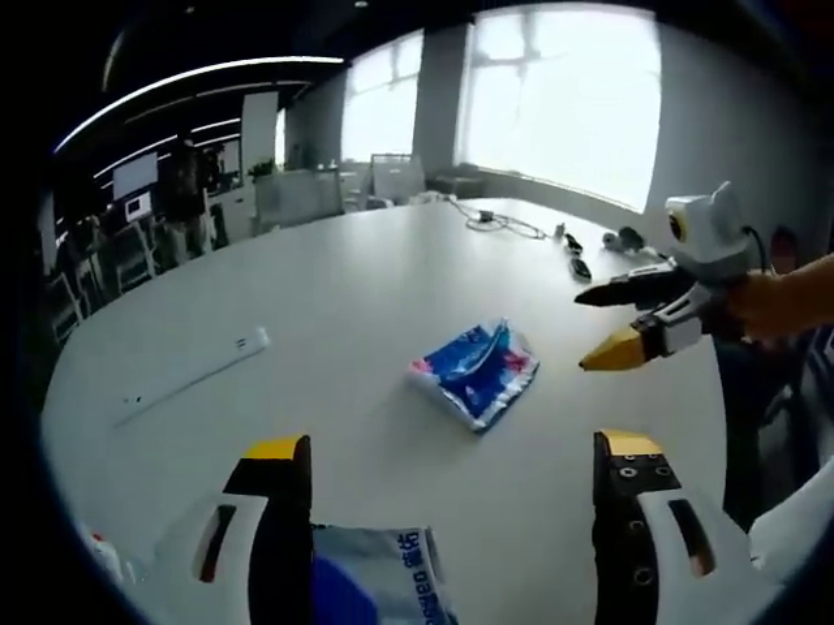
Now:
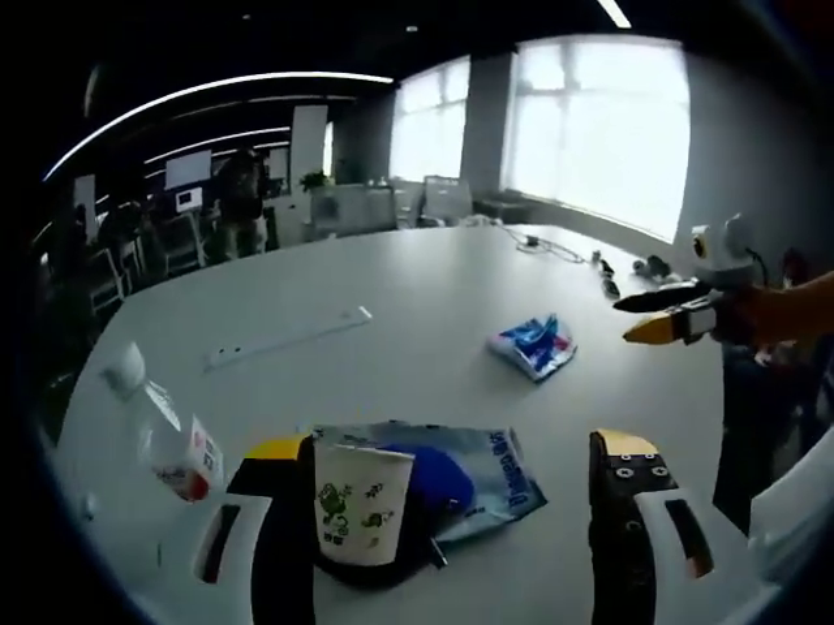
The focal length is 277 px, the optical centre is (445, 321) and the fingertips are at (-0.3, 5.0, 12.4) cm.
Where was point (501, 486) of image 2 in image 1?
[414, 611]
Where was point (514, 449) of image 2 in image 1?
[430, 564]
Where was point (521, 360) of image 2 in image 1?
[451, 404]
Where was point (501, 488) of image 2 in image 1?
[414, 614]
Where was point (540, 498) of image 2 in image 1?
out of view
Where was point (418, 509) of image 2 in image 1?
out of view
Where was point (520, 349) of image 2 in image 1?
[447, 389]
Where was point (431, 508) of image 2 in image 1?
out of view
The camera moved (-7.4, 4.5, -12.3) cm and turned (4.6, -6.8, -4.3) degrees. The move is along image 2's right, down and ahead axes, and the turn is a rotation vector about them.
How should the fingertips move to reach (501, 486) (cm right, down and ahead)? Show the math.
In image 1: (414, 611)
Lens distortion: too large to triangulate
Estimated depth ≈ 21.1 cm
Right of the camera ≈ 5.0 cm
Down from the camera ≈ 14.6 cm
Offset = (right, down, depth) − fingertips = (5.0, 14.6, 21.1) − (-0.3, 5.0, 12.4) = (5.3, 9.6, 8.7) cm
Is that point where the fingertips would close? no
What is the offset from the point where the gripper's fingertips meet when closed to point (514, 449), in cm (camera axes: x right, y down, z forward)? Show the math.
In image 1: (430, 564)
Lens distortion: too large to triangulate
Estimated depth ≈ 23.9 cm
Right of the camera ≈ 6.6 cm
Down from the camera ≈ 12.3 cm
Offset = (right, down, depth) − fingertips = (6.6, 12.3, 23.9) − (-0.3, 5.0, 12.4) = (6.9, 7.3, 11.5) cm
Is that point where the fingertips would close? no
